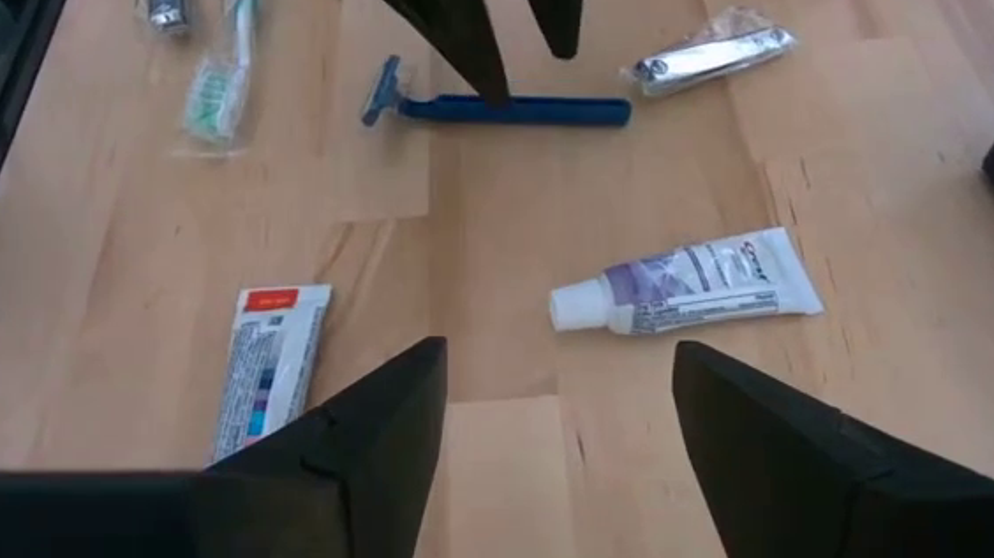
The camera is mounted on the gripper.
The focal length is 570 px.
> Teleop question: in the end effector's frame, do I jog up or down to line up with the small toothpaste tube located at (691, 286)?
down
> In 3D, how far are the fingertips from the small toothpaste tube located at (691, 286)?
approx. 107 mm
